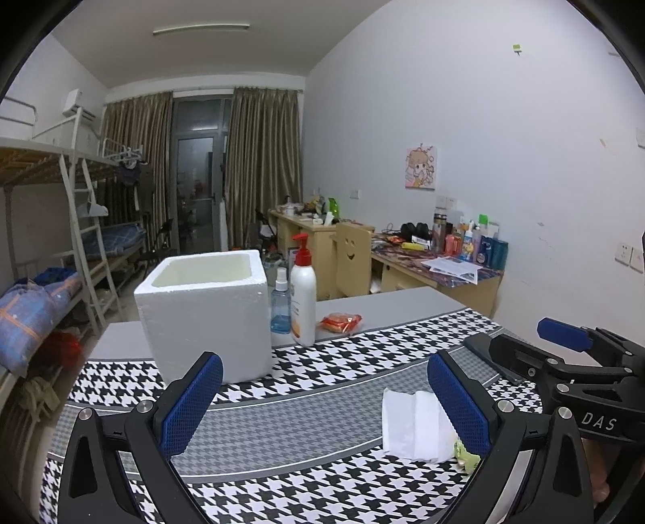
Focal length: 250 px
Check whether the distance from the camera to the white foam box at <205, 318> is below 10 centimeters. Reply YES or NO. NO
Check whether the distance from the camera to the tissue at <415, 427> is below 50 centimeters. Reply YES or NO. YES
Check whether the distance from the camera to pixel <330, 423> is below 20 centimeters. Reply YES or NO. NO
Check whether the distance from the camera to pixel <423, 177> is below 90 centimeters. Reply YES or NO. NO
Check whether the distance from the camera to pixel <483, 400> is below 4 centimeters. Reply YES or NO. NO
Check whether the distance from the camera to pixel <415, 105> is below 300 centimeters. Reply YES or NO. YES
Depth reading at pixel <412, 191>? In cm, please. A rough figure will do. 162 centimeters
